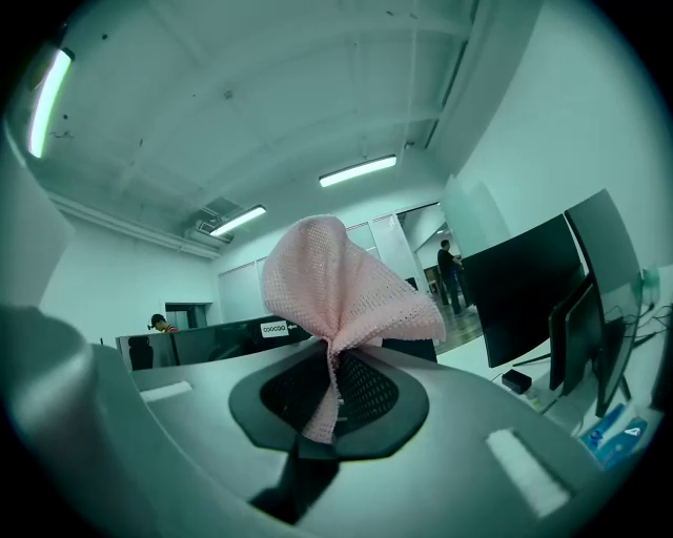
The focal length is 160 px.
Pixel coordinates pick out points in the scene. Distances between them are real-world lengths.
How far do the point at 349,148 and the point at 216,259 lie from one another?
3.817 meters

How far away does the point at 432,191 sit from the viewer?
259.3cm

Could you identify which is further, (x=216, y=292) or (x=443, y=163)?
(x=216, y=292)

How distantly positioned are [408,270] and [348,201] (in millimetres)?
1650

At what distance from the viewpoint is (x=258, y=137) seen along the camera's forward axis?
1.835 m

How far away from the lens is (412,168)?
8.962ft

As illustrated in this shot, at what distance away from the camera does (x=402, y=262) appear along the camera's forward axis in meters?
2.499

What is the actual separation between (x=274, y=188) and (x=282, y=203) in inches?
14.09

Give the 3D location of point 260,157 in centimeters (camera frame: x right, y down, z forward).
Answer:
(-123.5, -170.6, 213.0)

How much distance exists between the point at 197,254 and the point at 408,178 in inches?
182.54

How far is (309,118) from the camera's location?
180.4 cm

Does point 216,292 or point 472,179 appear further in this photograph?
point 216,292

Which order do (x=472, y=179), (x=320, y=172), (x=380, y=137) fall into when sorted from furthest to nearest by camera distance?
(x=320, y=172)
(x=380, y=137)
(x=472, y=179)

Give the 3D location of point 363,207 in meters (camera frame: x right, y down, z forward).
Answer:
(0.479, -1.018, 2.794)

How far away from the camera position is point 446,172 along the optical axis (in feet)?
8.091

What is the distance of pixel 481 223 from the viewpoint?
164.1cm

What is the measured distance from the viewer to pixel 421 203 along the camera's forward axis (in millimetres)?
2603
